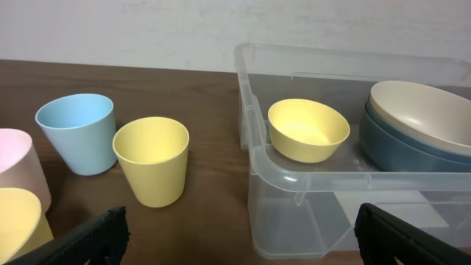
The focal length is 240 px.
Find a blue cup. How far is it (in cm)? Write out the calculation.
Pixel: (76, 118)
Endpoints: (72, 94), (81, 174)
Size in the image = √((81 - 72)² + (174 - 94)²) = 81 px
Physical size ≈ 10.3 cm
Distance = focal length × physical size / size in the image = 240 × 10.3 / 81 = 30.5 cm
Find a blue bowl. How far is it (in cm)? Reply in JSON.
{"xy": [398, 157], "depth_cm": 30.6}
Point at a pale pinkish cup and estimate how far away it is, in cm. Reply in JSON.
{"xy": [22, 174], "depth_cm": 21.2}
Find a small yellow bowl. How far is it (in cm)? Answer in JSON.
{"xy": [310, 128], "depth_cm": 40.4}
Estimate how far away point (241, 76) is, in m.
0.261
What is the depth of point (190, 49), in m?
0.580
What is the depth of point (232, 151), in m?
0.371
